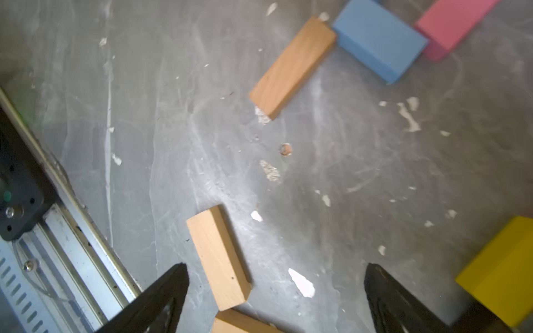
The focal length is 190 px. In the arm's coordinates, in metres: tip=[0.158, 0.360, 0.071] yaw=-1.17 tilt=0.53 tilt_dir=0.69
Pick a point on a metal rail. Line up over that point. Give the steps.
Metal rail: at (72, 259)
Spot straight below the gripper: (285, 236)
Gap right in the picture ≈ -0.211 m
Gap up in the picture ≈ -0.031 m
Picture right, in the arm's axes = (cos(yaw), sin(yaw)) = (cos(-1.17), sin(-1.17)) = (0.390, -0.921)
Picture up, in the arm's axes = (-sin(yaw), cos(yaw)) = (0.921, 0.390)
Move = gap right × picture right + gap up × picture up = -0.211 × (0.390, -0.921) + (-0.031) × (0.921, 0.390) = (-0.111, 0.182) m
New position = tip + move = (0.158, 0.360) + (-0.111, 0.182) = (0.047, 0.542) m
Distance to move = √((-0.111)² + 0.182²) = 0.213 m
Lined up already (within 0.02 m)? 0.213 ≥ 0.02, so no
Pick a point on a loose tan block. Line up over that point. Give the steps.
Loose tan block: at (219, 258)
Spot straight below the gripper: (285, 236)
Gap right in the picture ≈ -0.051 m
Gap up in the picture ≈ -0.015 m
Picture right, in the arm's axes = (cos(yaw), sin(yaw)) = (cos(-1.17), sin(-1.17)) = (0.390, -0.921)
Picture up, in the arm's axes = (-sin(yaw), cos(yaw)) = (0.921, 0.390)
Move = gap right × picture right + gap up × picture up = -0.051 × (0.390, -0.921) + (-0.015) × (0.921, 0.390) = (-0.034, 0.041) m
New position = tip + move = (0.158, 0.360) + (-0.034, 0.041) = (0.124, 0.401) m
Distance to move = √((-0.034)² + 0.041²) = 0.053 m
Lined up already (within 0.02 m)? 0.053 ≥ 0.02, so no
